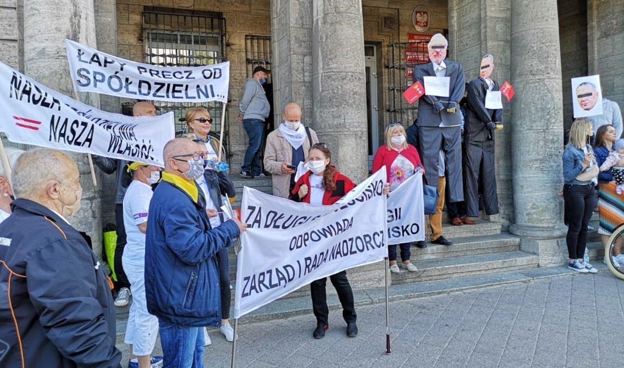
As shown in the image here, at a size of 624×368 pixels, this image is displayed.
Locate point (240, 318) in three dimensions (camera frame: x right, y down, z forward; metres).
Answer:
(-0.77, 1.45, 4.95)

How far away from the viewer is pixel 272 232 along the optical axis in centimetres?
389

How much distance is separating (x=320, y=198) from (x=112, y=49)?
3883 millimetres

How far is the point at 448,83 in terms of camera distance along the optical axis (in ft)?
22.0

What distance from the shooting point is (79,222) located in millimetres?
5273

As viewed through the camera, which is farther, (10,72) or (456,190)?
(456,190)

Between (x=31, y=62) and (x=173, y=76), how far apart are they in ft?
5.20

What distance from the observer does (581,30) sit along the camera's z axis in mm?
11469

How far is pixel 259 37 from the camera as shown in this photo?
10.5 m

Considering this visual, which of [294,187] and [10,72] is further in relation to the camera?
[294,187]

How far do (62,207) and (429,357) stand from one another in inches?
131

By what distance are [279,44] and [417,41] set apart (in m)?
5.90

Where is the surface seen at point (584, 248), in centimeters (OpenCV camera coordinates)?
(403, 95, 682)

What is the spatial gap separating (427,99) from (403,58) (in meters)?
5.62

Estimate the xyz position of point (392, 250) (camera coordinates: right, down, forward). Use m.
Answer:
(1.08, 0.89, 6.12)

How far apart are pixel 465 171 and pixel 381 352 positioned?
3.94 meters

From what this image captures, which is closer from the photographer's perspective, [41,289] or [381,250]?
[41,289]

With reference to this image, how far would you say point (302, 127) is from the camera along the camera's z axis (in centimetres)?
590

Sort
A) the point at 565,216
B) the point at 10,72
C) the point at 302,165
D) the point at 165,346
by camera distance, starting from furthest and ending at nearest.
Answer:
the point at 565,216, the point at 302,165, the point at 10,72, the point at 165,346

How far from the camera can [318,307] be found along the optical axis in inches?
185

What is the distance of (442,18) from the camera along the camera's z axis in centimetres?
1225

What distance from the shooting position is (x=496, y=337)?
179 inches

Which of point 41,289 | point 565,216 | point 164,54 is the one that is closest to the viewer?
point 41,289
